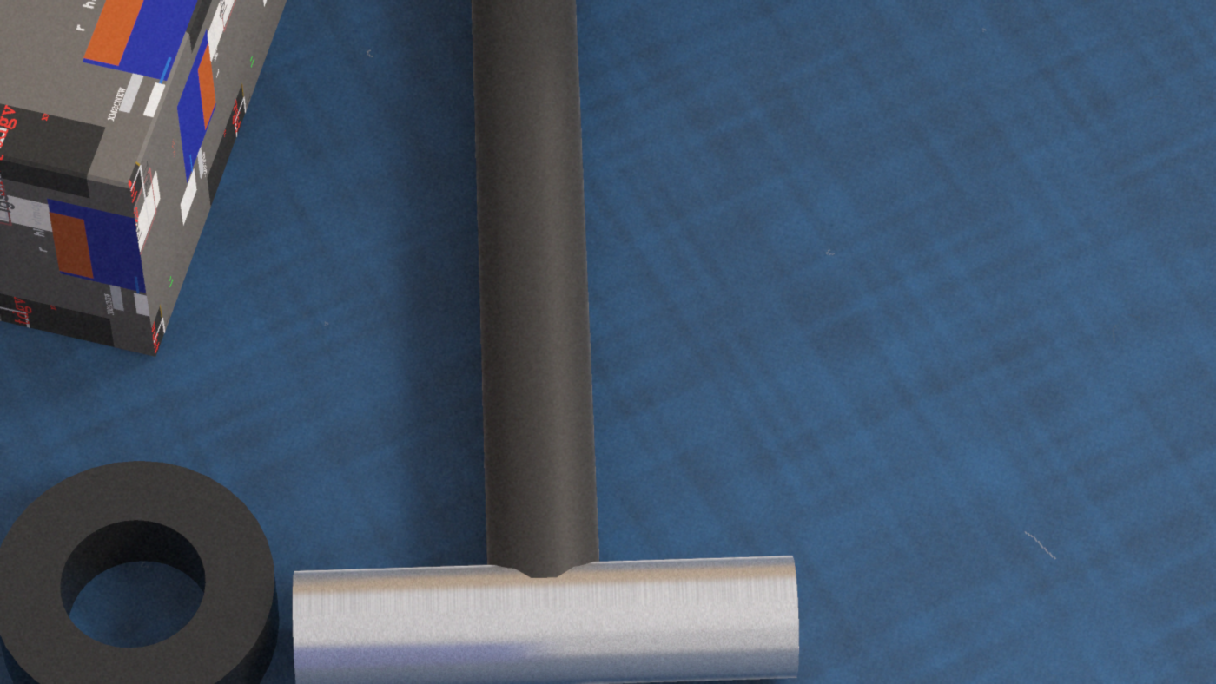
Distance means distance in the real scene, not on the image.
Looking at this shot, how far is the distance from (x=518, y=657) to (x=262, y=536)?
6.5 cm

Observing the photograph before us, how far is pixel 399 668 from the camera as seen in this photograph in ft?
3.344

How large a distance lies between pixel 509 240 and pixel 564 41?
5.9 cm

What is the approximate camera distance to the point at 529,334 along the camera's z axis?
1.055 meters

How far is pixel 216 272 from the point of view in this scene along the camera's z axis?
43.05 inches

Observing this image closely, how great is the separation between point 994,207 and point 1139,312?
1.72 inches

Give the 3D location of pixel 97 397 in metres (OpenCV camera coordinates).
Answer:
(-0.117, 0.013, 1.076)

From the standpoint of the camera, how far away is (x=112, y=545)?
104.5 centimetres

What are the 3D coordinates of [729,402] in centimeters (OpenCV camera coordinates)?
(2.8, 1.4, 107.6)

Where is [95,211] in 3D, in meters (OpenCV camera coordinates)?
(-0.113, -0.029, 1.032)

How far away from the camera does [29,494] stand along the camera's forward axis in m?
1.062

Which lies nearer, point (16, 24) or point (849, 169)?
point (16, 24)

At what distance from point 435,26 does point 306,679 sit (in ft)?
0.615

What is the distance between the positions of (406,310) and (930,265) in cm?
12.3

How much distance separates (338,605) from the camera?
3.339ft

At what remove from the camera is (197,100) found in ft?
3.490

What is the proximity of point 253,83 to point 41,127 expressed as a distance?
3.91 inches

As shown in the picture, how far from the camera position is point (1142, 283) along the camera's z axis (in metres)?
1.093

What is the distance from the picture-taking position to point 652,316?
108.8 cm

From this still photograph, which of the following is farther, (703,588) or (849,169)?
(849,169)
